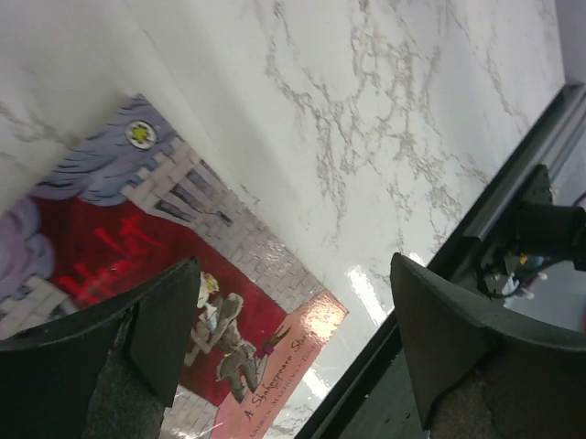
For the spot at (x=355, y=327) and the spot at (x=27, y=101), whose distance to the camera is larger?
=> spot at (x=355, y=327)
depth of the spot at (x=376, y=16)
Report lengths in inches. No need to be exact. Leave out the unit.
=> 11
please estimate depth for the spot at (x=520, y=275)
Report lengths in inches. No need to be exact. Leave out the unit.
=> 19
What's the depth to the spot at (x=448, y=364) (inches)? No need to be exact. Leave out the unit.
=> 4
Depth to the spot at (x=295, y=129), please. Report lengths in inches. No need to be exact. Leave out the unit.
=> 9
